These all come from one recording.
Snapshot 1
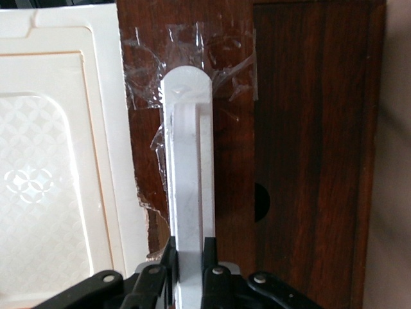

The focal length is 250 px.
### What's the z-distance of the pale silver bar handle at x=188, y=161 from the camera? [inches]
5 in

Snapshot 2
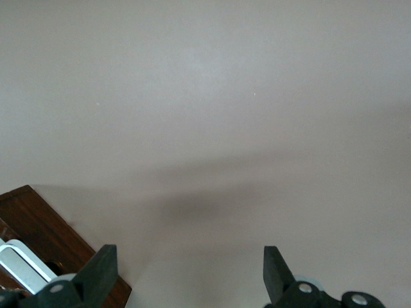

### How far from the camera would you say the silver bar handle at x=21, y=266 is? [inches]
17 in

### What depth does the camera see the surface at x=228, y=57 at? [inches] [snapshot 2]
20 in

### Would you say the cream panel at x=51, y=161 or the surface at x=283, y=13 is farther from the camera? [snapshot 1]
The cream panel at x=51, y=161

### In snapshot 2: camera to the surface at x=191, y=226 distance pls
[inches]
23 in

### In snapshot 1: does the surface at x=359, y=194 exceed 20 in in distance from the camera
No

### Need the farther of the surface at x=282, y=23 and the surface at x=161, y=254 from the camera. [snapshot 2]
The surface at x=161, y=254

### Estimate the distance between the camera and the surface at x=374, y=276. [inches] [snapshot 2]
25 in

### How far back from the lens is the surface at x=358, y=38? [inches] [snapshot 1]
8 in

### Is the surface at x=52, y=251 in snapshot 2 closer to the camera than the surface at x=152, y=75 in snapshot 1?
No

